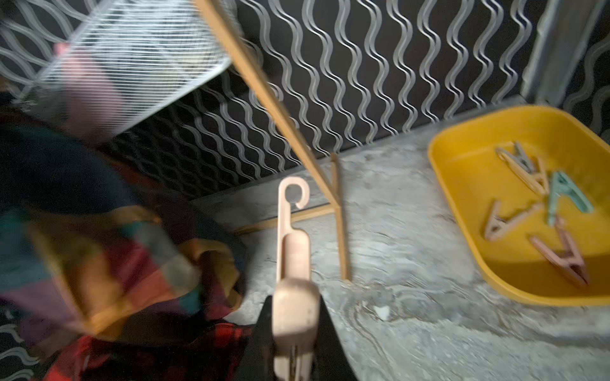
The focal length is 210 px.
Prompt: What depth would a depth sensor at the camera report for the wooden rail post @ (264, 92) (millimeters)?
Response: 226 mm.

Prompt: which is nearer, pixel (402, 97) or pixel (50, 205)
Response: Pixel (50, 205).

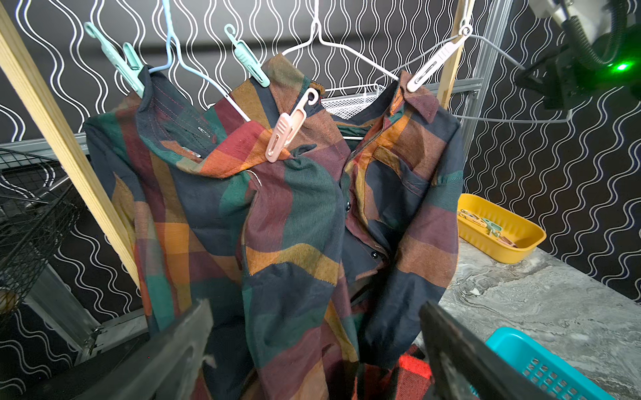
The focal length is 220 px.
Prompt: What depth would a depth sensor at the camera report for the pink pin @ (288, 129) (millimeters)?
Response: 200 mm.

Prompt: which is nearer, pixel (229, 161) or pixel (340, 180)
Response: Pixel (229, 161).

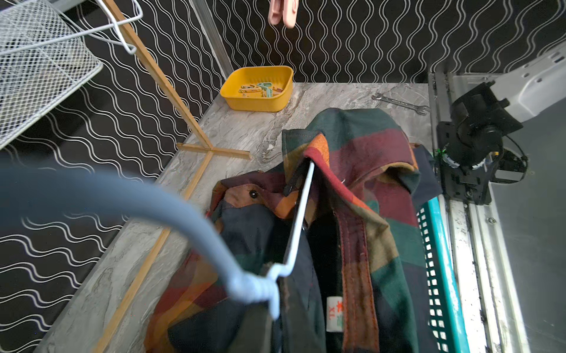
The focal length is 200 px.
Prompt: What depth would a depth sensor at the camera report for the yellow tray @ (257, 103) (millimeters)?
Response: 641 mm.

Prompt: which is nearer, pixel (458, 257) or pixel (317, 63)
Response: Pixel (458, 257).

